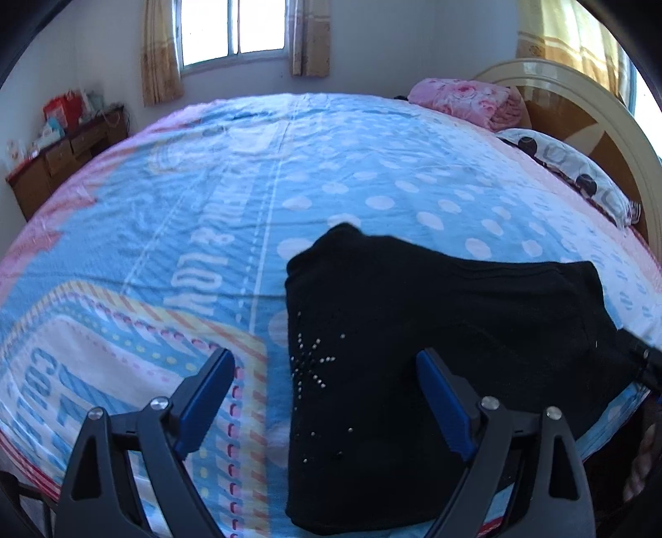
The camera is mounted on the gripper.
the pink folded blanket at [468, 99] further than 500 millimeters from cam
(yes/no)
Yes
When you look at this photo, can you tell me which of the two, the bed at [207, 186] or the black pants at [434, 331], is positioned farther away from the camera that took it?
The bed
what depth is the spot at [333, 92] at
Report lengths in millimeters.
1697 millimeters
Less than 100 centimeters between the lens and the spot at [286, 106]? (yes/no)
Yes
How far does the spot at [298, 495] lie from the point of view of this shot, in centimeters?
8.2 centimeters
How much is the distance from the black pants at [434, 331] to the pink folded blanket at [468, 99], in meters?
1.238 meters
